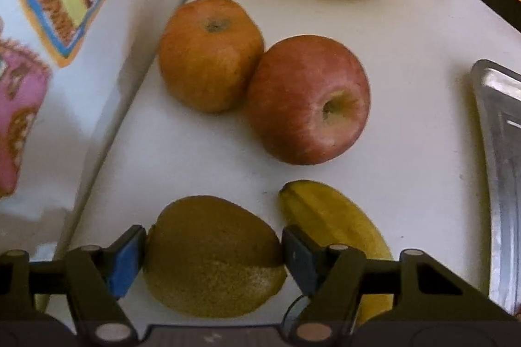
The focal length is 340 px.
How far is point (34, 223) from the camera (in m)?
0.124
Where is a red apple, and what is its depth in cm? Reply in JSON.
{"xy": [307, 112], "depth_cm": 16.2}
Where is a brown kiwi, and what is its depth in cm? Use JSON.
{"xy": [212, 257], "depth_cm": 12.7}
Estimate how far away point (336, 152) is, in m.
0.175
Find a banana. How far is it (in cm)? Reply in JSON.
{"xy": [322, 212], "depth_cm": 17.0}
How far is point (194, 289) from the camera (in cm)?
12.8
